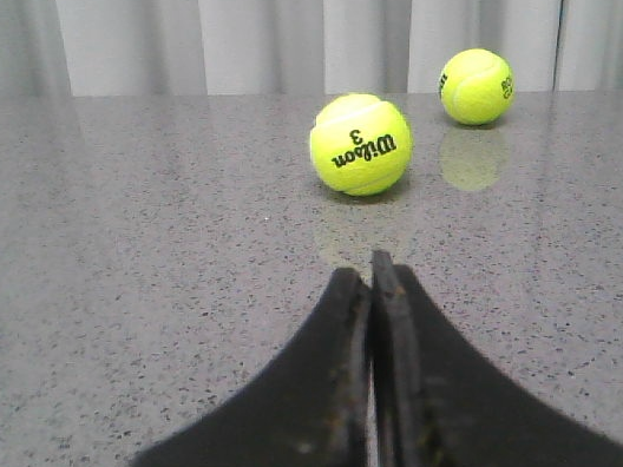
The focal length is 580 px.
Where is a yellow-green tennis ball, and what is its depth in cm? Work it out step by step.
Location: (360, 144)
Edges: (309, 145), (412, 145)
Span in the image = 412 − 309 = 103 px
Physical span ≈ 7.0 cm
Depth = focal length × physical span / span in the image = 580 × 7.0 / 103 = 39.4 cm
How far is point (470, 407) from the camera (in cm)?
6.8
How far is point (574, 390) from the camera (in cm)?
22.8
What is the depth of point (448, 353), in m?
0.082
